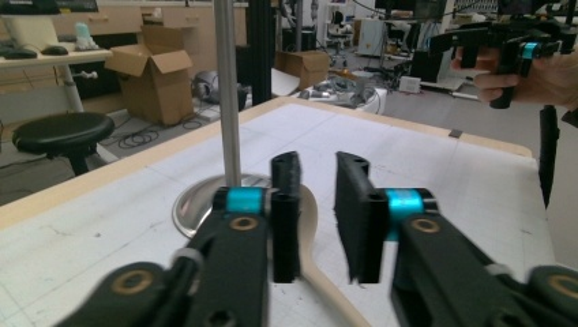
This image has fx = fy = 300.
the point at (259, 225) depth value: 7 cm
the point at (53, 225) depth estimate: 33 cm
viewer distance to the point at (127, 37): 252 cm
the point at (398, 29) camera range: 410 cm
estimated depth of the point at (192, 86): 263 cm
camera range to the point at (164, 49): 235 cm
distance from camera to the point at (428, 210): 8 cm
